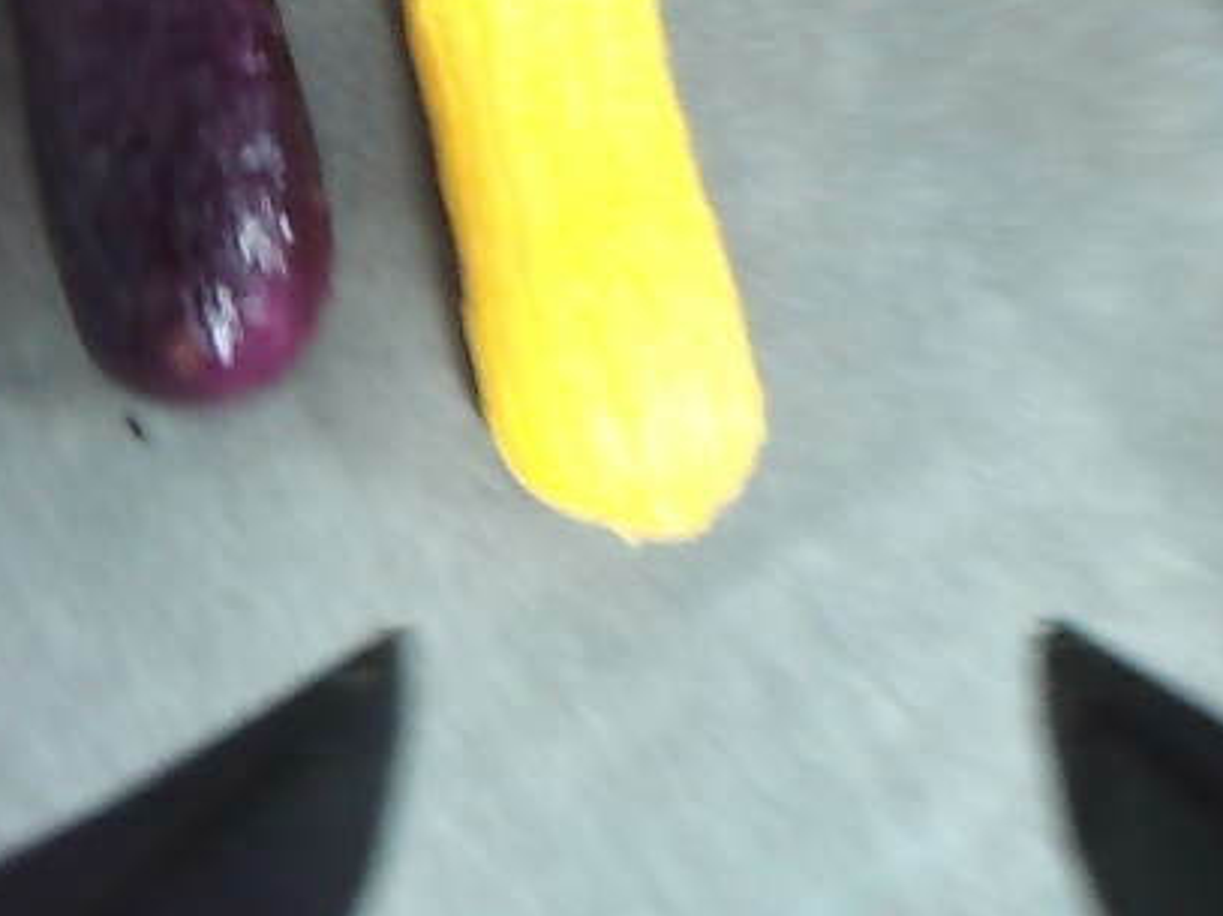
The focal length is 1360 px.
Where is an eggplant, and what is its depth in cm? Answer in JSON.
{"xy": [148, 37], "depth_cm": 20.2}
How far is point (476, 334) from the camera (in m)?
0.23
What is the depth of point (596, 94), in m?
0.23
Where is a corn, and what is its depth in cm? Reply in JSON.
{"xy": [575, 139], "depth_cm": 22.3}
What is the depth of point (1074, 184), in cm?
29.7
